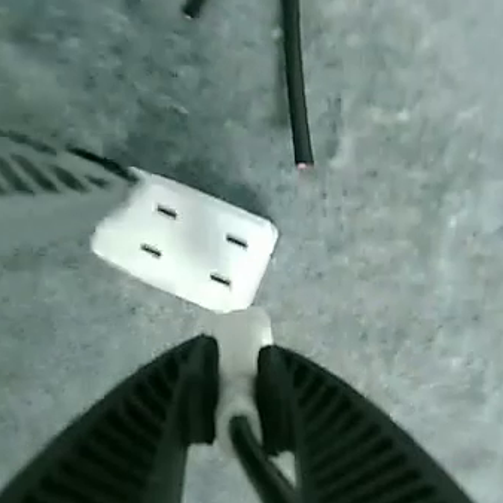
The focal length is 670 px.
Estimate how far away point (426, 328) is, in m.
0.206
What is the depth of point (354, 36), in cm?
20.9
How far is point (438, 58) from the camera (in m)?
0.210
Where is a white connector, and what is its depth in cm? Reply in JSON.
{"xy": [192, 246], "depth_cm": 18.8}
